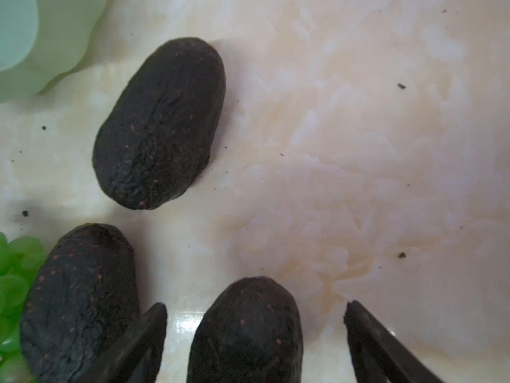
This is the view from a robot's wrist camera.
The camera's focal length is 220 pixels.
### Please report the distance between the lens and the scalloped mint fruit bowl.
around 10 centimetres

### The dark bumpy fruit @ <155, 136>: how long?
around 9 centimetres

